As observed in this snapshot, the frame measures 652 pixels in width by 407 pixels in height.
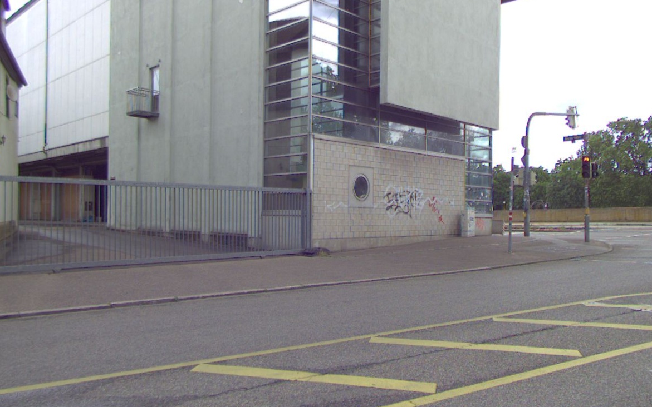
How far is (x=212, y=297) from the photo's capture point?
9.18m

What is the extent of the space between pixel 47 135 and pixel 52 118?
1319mm

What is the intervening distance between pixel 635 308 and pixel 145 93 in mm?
22105

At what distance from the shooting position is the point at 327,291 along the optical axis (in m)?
9.61

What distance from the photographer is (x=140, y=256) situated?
1321cm

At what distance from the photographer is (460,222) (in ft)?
77.4

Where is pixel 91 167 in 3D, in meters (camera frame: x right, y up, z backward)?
(-17.16, 2.52, -39.56)

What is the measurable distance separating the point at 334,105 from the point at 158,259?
9245 mm

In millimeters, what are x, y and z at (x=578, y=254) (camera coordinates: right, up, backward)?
(7139, -1409, -15713)

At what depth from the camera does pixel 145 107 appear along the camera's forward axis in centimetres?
2376

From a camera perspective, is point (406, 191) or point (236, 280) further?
point (406, 191)

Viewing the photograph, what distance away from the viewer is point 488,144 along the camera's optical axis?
2602cm

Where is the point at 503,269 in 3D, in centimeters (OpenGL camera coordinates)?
(405, -146, -1266)

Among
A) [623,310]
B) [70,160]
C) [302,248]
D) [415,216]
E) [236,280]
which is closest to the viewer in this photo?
[623,310]

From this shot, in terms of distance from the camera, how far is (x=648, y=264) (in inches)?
507

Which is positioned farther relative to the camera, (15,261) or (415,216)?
(415,216)

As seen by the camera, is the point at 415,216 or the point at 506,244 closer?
the point at 506,244

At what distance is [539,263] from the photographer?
44.8 ft

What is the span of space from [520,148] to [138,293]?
70.7 ft

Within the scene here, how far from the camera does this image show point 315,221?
1780 cm

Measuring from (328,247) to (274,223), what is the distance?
221 centimetres

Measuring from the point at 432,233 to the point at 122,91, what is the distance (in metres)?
15.9

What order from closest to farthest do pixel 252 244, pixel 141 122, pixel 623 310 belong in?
pixel 623 310, pixel 252 244, pixel 141 122
